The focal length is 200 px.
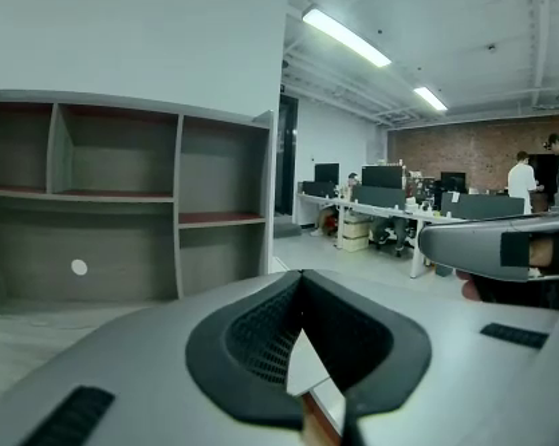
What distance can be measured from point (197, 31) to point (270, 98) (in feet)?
1.130

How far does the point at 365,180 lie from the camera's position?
8.563 ft

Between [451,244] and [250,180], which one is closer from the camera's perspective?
[451,244]

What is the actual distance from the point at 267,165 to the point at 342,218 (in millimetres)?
2623

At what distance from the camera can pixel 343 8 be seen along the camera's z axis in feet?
4.078

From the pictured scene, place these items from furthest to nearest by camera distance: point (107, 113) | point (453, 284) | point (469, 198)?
point (453, 284)
point (469, 198)
point (107, 113)

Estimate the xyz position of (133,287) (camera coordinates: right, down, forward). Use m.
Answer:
(-0.451, 0.219, 0.575)

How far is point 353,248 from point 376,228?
1.507ft

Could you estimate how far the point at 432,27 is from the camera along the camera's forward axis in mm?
1207

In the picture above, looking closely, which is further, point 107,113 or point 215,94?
point 215,94

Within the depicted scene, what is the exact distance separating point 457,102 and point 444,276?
11.928 ft

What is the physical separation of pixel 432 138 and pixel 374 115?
152.7 centimetres

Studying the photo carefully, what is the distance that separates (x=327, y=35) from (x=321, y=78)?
1.226 m

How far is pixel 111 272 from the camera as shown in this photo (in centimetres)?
53.4

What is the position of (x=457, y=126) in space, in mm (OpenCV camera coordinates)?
(4015, -1955, 3249)

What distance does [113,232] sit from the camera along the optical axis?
0.511 metres

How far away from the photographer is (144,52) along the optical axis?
401 mm

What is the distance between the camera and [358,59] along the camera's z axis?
213.0cm

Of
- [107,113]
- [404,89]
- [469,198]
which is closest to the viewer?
[107,113]

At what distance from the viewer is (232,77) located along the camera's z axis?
0.554 meters

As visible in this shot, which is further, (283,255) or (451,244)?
(283,255)

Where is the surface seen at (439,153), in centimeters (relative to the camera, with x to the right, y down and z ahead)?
(372.2, -145.6, 374.7)

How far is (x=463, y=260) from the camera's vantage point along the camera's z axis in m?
0.098
